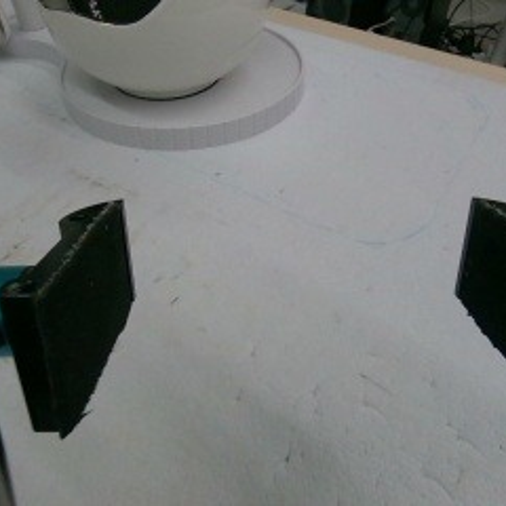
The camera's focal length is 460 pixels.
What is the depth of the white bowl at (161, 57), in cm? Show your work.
True size ≈ 10.7 cm
Opposite edges: (62, 49), (251, 49)
Size in the image = 251 − 62 = 189 px
Distance = focal length × true size / size in the image = 460 × 10.7 / 189 = 26.0 cm
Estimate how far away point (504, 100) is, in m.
0.314
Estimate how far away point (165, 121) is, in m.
0.268
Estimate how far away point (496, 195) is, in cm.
24.6
